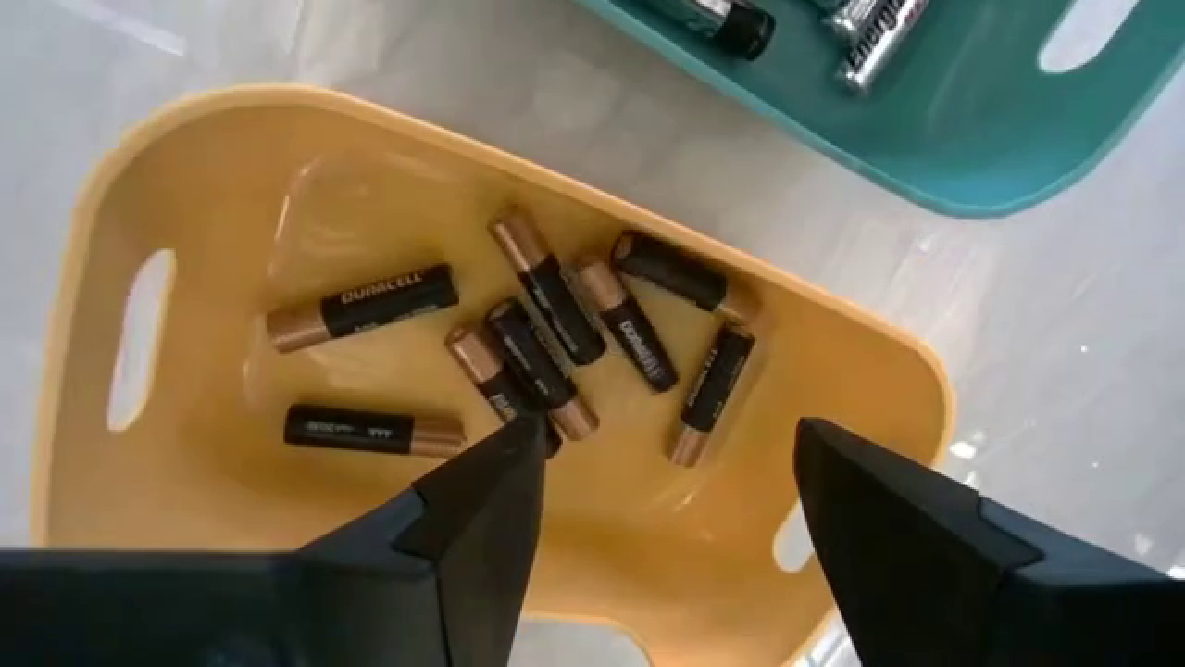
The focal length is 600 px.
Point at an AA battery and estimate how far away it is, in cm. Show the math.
Position in the image: (417, 293)
Opposite edges: (268, 335), (452, 283)
Apparent span = sqrt((452 - 268)^2 + (335 - 283)^2) = 191 px
Real span: about 4.4 cm
Depth = focal length * real span / apparent span = 600 * 4.4 / 191 = 13.8 cm
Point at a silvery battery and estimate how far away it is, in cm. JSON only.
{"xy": [871, 63], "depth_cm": 13.2}
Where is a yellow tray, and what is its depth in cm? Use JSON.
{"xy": [384, 188], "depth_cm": 13.8}
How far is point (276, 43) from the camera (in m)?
0.12
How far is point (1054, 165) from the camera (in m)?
0.10
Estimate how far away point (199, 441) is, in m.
0.14
